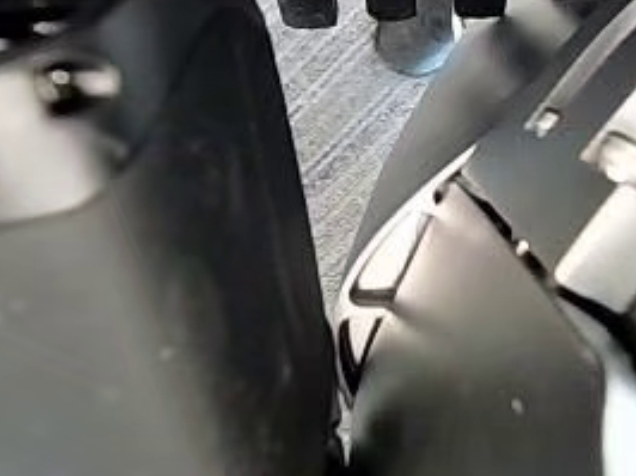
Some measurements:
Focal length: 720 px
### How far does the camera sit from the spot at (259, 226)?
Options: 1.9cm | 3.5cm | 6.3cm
6.3cm

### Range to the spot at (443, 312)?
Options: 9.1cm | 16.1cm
9.1cm

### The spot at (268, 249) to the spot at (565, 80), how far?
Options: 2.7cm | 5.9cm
5.9cm

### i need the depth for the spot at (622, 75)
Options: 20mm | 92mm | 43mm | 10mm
92mm

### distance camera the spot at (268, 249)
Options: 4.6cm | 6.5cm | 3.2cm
6.5cm

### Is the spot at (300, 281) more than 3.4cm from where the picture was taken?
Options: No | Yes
Yes

